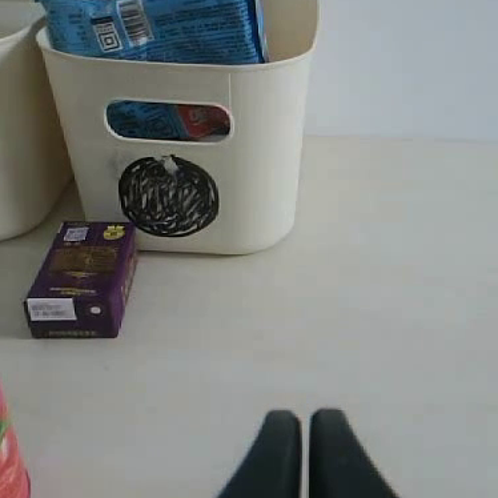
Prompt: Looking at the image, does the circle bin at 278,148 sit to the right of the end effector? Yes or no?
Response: no

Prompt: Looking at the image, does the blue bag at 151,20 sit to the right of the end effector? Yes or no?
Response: no

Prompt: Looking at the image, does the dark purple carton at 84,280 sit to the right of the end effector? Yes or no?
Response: no

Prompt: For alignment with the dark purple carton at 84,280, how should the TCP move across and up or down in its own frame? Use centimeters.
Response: Move 13.5 cm left and 6.7 cm down.

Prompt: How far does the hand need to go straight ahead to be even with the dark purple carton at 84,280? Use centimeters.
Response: 27.2 cm along the approach axis.

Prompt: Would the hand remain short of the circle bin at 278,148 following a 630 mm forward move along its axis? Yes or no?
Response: no

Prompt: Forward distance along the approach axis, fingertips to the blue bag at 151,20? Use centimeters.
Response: About 34.8 cm along the axis.

